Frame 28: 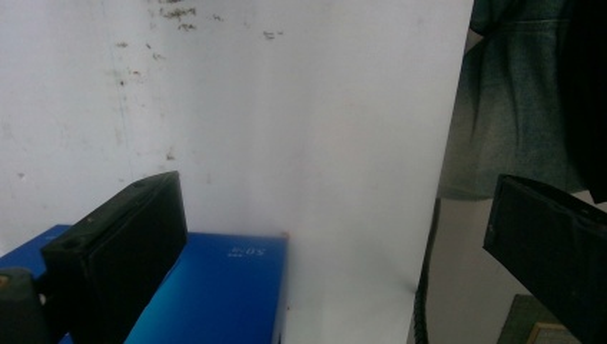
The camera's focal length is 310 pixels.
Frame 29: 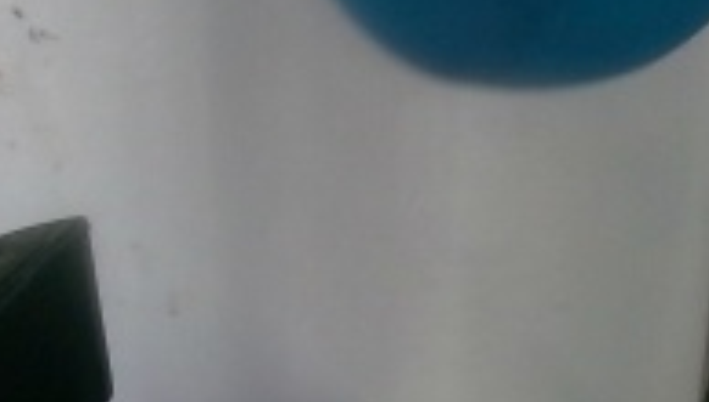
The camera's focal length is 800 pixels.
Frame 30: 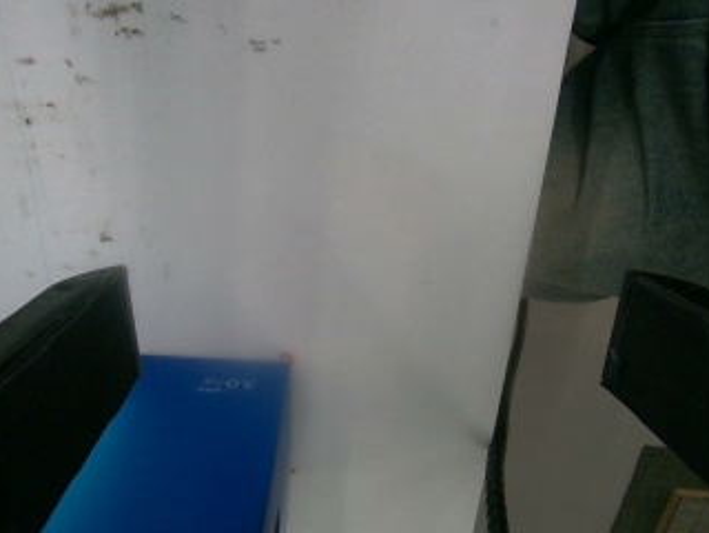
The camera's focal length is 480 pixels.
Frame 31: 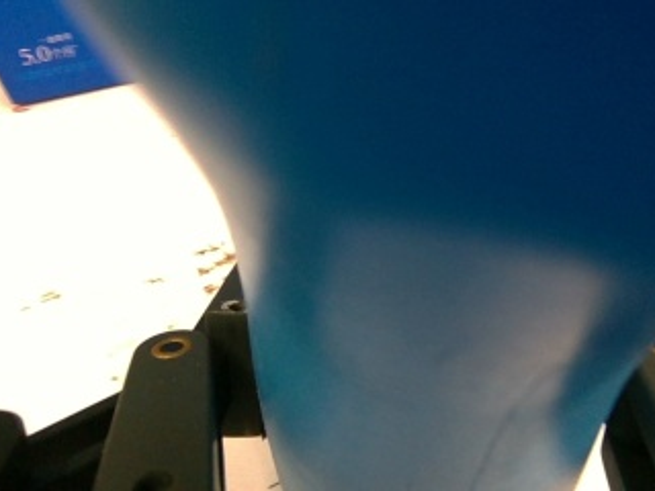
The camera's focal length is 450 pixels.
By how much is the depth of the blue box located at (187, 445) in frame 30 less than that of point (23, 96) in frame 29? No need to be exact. 73 mm
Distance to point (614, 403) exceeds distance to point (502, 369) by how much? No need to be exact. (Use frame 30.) 820 mm
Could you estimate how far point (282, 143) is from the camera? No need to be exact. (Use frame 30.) 270 mm
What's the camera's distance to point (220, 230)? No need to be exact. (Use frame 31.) 218 mm
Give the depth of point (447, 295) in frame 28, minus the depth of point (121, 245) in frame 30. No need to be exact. 854 mm
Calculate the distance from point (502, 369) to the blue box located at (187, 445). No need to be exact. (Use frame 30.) 205 mm
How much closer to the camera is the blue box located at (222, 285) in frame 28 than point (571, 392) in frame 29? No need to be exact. 82 mm
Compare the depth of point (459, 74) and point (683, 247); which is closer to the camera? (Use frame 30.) point (459, 74)
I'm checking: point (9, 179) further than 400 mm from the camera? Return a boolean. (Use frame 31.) false
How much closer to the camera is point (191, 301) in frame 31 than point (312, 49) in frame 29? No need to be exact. 108 mm
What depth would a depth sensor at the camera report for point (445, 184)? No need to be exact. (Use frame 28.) 421 mm
